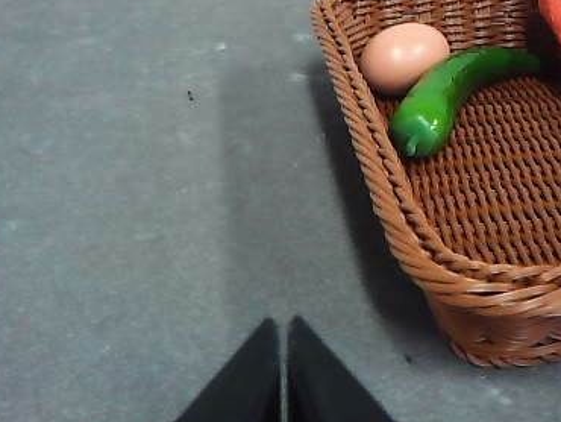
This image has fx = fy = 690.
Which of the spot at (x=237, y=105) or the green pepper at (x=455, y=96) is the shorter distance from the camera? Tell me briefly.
The green pepper at (x=455, y=96), by the look of it.

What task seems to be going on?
The robot seems to be moving food items into or out of a container.

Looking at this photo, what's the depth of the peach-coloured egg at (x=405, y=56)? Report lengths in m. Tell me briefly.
0.409 metres.

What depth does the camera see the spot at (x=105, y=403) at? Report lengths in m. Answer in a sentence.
The camera is 0.266 metres from the spot at (x=105, y=403).

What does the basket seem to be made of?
It seems to be made of woven brown wicker or a plastic imitation of it.

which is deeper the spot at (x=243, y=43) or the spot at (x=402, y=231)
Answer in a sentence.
It would be the spot at (x=243, y=43).

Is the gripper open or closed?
Nearly closed

